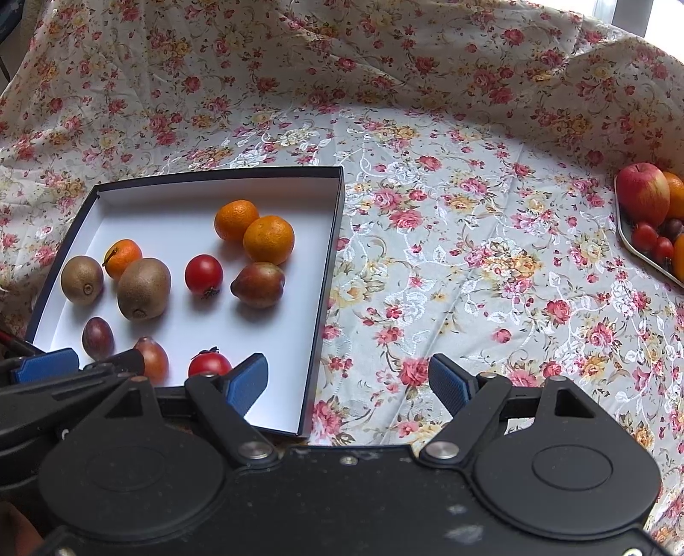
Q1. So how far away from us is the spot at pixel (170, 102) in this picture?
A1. 36.0 centimetres

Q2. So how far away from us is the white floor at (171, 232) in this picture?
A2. 29.7 centimetres

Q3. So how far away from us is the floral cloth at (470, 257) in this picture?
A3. 26.5 centimetres

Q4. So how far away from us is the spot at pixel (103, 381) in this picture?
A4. 8.6 centimetres

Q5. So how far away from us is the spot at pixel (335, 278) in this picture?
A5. 26.2 centimetres

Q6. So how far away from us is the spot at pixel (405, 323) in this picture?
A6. 23.8 centimetres

